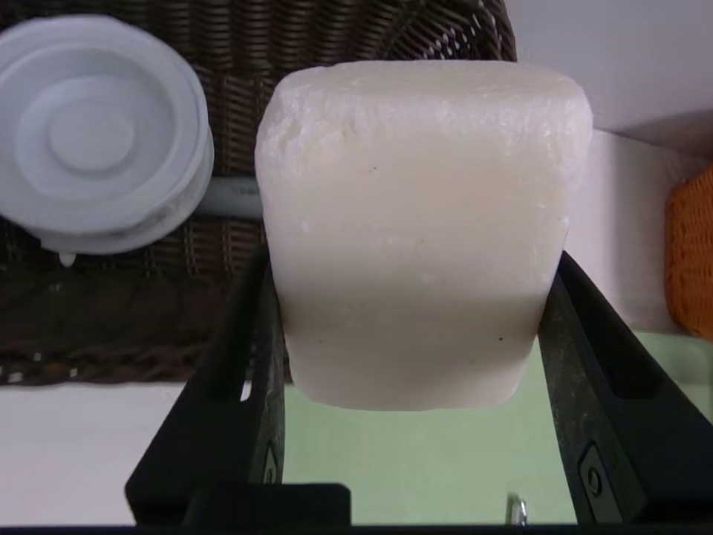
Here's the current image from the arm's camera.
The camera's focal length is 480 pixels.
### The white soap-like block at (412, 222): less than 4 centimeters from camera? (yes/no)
no

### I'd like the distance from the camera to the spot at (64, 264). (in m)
~0.256 meters

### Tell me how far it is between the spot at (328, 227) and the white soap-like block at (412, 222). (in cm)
~1.5 centimeters

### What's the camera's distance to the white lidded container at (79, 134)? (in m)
~0.232 meters

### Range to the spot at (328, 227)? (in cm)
~8.7 centimeters

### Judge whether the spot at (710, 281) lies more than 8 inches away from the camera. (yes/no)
yes

